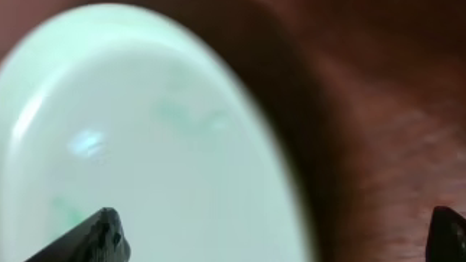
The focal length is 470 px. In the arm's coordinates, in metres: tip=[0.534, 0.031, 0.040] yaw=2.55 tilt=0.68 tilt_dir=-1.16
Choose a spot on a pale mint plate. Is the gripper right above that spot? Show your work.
Pale mint plate: at (120, 124)
Where the gripper would land: (365, 185)
Gap right in the picture ≈ -0.098 m
Gap up in the picture ≈ 0.009 m
Picture right, in the arm's axes = (cos(yaw), sin(yaw)) = (cos(2.55), sin(2.55)) = (-0.830, 0.558)
Picture up, in the arm's axes = (-sin(yaw), cos(yaw)) = (-0.558, -0.830)
Move = gap right × picture right + gap up × picture up = -0.098 × (-0.830, 0.558) + 0.009 × (-0.558, -0.830) = (0.076, -0.062) m
Goal = tip + move = (0.534, 0.031) + (0.076, -0.062) = (0.610, -0.031) m
Length of the move = √(0.076² + (-0.062)²) = 0.098 m
Lined up (within 0.02 m)? 0.098 ≥ 0.02, so no
